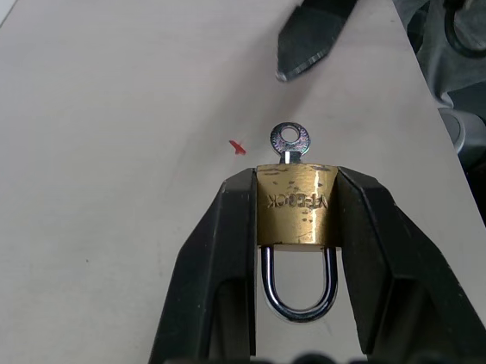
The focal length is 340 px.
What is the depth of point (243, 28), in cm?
29.7
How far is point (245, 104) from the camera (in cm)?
25.4
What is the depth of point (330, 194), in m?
0.095
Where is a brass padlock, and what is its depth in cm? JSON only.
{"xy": [297, 212], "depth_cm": 8.9}
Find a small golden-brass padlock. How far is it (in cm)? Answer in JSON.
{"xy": [295, 194], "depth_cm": 9.2}
